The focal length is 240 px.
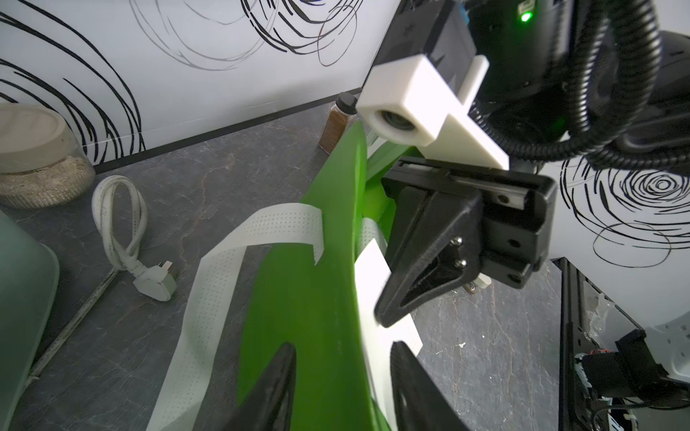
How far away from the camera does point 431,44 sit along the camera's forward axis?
0.302 feet

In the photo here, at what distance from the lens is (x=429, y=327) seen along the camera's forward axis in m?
0.382

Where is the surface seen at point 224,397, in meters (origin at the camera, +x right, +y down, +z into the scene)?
(-0.120, 0.170, 0.244)

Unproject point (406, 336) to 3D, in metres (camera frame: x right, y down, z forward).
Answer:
(0.045, 0.078, 0.169)

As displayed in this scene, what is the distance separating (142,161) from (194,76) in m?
0.139

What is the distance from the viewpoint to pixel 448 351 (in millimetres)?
374

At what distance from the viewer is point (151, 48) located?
11.88 inches

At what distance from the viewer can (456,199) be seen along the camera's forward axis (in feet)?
0.445

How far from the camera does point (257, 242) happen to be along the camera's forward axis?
0.144 metres

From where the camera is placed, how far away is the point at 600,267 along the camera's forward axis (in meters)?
0.624

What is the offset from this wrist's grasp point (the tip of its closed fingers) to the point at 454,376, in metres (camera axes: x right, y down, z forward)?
(0.166, 0.169, 0.260)

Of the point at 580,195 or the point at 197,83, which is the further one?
the point at 580,195

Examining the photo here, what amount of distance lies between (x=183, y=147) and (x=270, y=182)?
5.43 inches

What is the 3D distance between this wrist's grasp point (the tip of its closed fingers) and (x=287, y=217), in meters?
0.079

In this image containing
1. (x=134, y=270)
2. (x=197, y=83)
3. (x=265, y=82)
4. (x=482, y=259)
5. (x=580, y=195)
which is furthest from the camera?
(x=580, y=195)

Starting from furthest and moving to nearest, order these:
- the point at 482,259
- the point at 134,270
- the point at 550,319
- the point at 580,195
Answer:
the point at 580,195 → the point at 550,319 → the point at 134,270 → the point at 482,259

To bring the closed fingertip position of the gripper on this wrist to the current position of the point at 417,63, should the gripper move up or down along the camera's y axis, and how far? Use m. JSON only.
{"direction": "up", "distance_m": 0.106}

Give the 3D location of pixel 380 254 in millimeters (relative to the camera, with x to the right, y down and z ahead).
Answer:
(21, 19, 134)

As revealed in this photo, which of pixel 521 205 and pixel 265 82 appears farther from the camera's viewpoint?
pixel 265 82

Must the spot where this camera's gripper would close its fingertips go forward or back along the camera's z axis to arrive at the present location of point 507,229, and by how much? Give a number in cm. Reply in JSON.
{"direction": "forward", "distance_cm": 4.1}

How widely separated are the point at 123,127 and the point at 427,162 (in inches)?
16.04

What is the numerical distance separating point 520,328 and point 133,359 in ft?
1.939

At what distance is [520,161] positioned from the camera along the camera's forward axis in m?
0.153

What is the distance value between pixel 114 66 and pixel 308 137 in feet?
0.972

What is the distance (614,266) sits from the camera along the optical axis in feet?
1.986

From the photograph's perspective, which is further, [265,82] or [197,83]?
[265,82]
